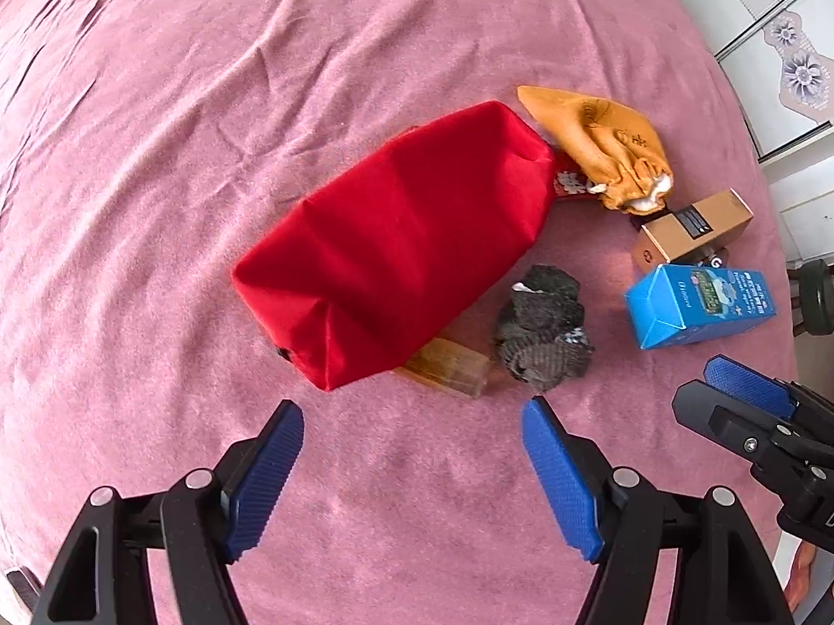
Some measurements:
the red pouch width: 0.095 meters
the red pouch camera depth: 0.176 meters
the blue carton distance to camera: 0.191 meters
